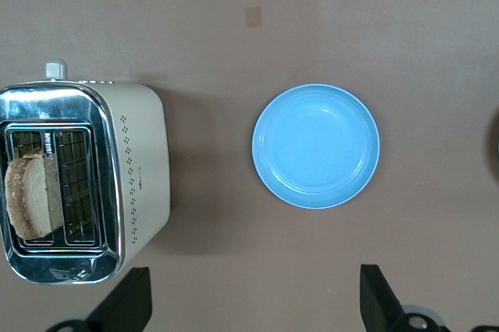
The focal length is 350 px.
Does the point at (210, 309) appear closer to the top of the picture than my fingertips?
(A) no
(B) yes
A
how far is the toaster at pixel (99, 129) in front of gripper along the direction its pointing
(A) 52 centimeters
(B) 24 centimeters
B
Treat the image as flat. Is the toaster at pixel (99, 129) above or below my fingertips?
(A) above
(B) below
A
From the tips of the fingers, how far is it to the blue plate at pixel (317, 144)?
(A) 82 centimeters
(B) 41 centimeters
B
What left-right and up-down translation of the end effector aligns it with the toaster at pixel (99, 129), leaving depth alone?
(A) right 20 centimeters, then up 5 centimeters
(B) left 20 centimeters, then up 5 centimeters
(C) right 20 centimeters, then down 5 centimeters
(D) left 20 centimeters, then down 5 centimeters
B
